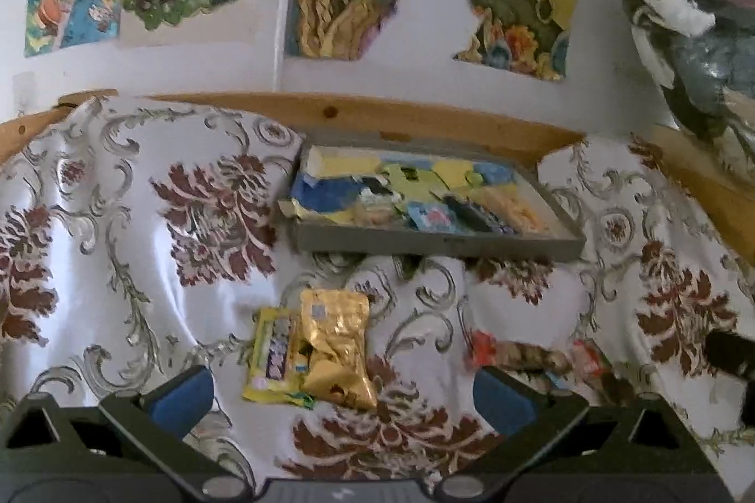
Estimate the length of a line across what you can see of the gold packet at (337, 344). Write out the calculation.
Actual size ≈ 10.0 cm
Opposite edges: (337, 290), (339, 404)
Size in the image = √((339 − 337)² + (404 − 290)²) = 114 px
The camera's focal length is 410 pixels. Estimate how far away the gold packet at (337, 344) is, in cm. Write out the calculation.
Depth = focal length × actual size ÷ size in the image = 410 × 10.0 ÷ 114 = 36.0 cm
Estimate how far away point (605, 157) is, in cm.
52.7
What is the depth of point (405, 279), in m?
0.445
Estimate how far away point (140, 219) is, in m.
0.350
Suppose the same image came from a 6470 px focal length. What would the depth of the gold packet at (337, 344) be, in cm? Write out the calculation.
Depth = focal length × actual size ÷ size in the image = 6470 × 10.0 ÷ 114 = 567.5 cm
